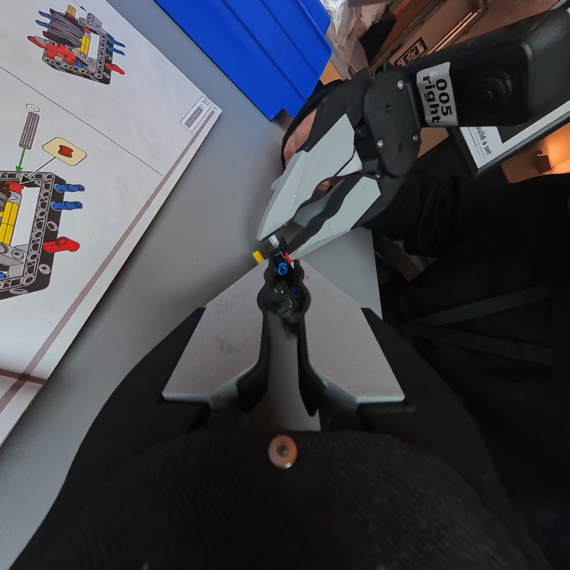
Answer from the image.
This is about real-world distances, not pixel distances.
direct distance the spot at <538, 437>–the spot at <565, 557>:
8.8 cm.
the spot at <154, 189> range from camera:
15.2 cm.
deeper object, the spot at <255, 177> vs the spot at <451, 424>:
The spot at <255, 177>.
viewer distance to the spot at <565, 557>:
18.7 cm.
